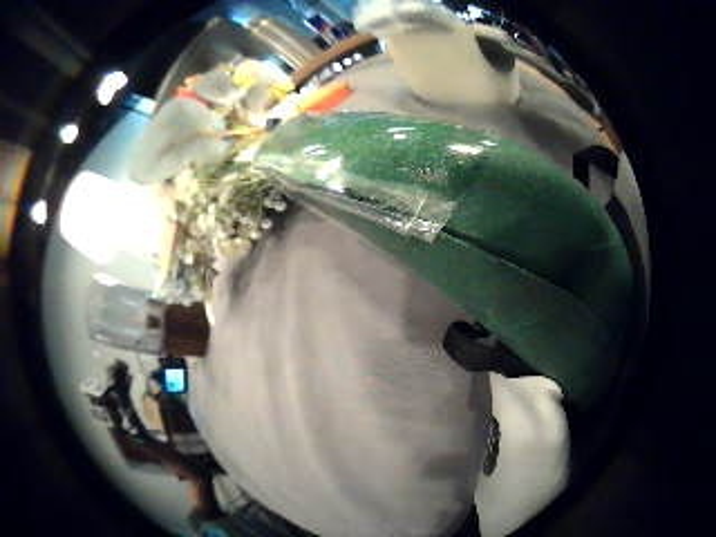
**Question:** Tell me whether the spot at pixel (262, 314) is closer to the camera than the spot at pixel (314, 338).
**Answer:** nope

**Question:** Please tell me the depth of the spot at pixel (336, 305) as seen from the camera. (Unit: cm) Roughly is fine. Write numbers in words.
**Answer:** fifteen centimetres

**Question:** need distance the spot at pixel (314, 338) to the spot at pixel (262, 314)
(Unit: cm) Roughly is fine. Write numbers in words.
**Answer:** nine centimetres

